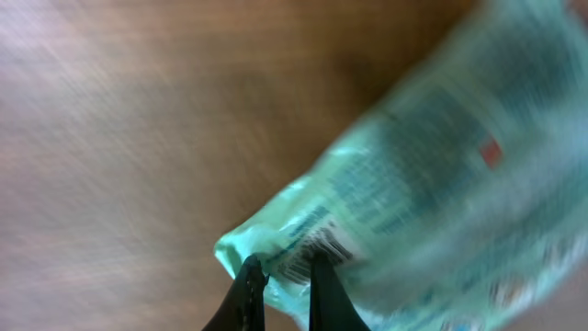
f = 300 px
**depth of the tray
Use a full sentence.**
I don't see the tray anywhere in the frame.

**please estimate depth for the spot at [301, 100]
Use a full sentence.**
The z-distance from the camera to the spot at [301, 100] is 9.2 cm.

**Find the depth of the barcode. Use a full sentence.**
The camera is separated from the barcode by 10.4 cm.

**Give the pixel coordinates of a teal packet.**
[432, 184]

